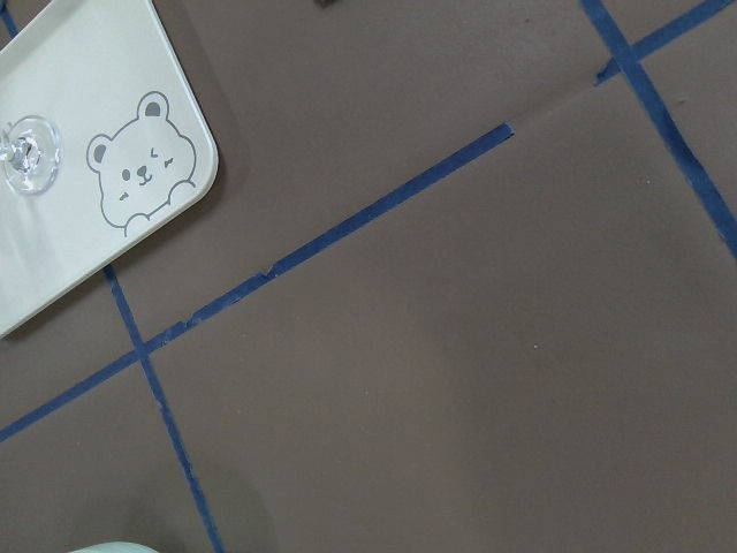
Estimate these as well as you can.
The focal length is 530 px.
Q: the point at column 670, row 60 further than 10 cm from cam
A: Yes
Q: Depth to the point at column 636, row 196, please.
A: 30.0 cm
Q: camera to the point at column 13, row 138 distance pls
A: 47.3 cm
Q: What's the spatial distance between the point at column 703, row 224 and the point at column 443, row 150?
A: 15.2 cm
